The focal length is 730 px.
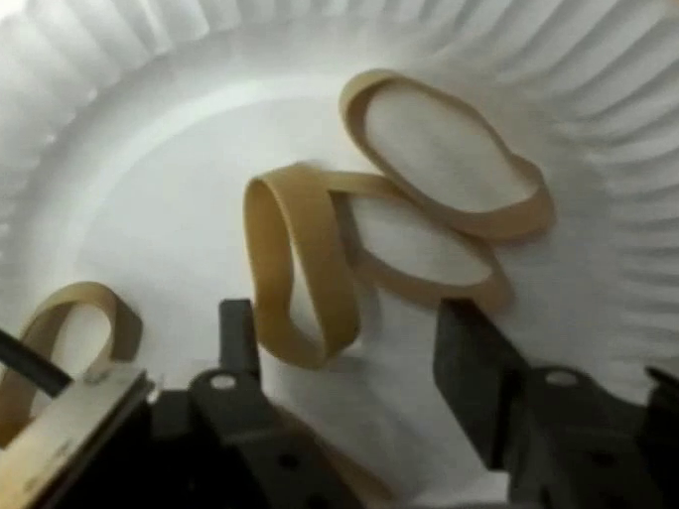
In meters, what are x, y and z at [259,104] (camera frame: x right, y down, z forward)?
(-0.019, -0.035, 0.172)

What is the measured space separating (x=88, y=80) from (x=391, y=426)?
12.5 cm

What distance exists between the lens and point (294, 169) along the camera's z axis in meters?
0.18

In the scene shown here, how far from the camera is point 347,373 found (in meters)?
0.20

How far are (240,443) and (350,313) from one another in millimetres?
83

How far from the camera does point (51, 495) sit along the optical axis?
0.09 metres

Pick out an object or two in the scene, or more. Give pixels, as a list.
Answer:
- tan flat-strip rubber band (319, 254)

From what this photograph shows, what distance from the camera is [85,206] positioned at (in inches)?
6.95

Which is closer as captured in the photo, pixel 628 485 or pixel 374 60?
pixel 628 485

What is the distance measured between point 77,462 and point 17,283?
9.6cm

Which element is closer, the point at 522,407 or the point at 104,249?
the point at 522,407

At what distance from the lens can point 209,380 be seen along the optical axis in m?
0.12

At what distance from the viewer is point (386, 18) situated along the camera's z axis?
165 millimetres

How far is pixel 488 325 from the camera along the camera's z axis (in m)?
0.17

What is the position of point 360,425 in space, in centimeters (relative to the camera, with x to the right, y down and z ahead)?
(0.6, 4.9, 21.2)

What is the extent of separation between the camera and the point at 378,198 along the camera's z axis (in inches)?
7.14

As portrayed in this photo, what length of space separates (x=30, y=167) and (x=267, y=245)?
0.06 m

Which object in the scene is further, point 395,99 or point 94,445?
point 395,99
